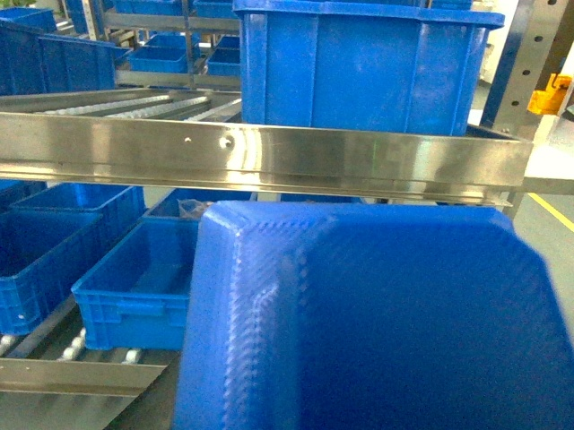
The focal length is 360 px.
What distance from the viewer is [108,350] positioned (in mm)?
865

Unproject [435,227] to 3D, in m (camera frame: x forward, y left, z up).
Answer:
(0.069, -0.027, -0.001)

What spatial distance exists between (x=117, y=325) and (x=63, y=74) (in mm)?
740

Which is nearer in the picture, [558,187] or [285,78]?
[285,78]

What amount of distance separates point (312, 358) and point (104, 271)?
0.973 m

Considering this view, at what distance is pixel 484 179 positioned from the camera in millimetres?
536

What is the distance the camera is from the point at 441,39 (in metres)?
0.468

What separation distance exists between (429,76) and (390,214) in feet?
1.603

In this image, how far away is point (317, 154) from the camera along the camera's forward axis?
20.33 inches

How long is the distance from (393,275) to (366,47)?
478 millimetres

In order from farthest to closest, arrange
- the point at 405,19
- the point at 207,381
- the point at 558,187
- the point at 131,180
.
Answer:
1. the point at 558,187
2. the point at 131,180
3. the point at 405,19
4. the point at 207,381

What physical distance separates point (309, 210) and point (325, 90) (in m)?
0.463

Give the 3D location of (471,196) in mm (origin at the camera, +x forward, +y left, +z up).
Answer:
(549, -267, 41)

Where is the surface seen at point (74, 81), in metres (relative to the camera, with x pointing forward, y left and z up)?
(1.081, 0.660, 0.429)

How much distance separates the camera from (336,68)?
485 millimetres

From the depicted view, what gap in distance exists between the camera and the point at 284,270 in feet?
0.207

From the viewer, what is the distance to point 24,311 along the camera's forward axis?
0.857 metres

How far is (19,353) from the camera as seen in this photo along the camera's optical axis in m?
0.803

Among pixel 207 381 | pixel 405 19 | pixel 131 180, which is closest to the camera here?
pixel 207 381

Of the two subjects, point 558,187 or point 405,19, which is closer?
point 405,19

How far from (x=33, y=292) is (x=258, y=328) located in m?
1.035

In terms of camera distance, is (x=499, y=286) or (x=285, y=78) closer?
(x=499, y=286)

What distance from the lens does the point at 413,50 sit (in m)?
0.474
